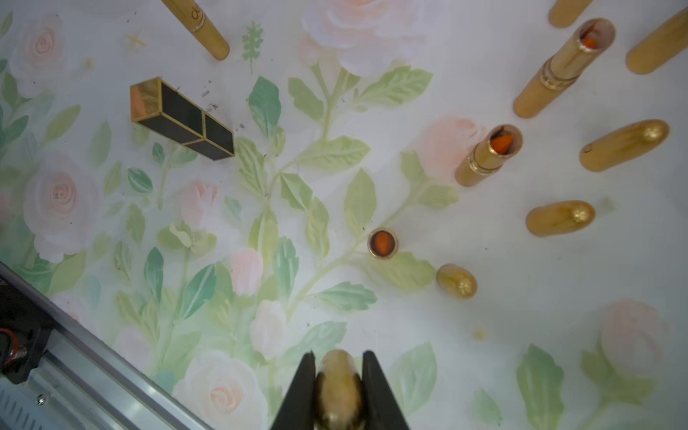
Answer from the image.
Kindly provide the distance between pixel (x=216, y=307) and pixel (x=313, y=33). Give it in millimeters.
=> About 244 millimeters.
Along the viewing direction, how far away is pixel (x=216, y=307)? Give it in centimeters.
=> About 21.6 centimeters.
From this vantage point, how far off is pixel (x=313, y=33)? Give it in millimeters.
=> About 214 millimeters.
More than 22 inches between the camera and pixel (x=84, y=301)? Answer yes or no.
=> No.
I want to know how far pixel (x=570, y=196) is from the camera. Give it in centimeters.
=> About 16.5 centimeters.
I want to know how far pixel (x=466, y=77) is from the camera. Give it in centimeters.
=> About 18.5 centimeters.
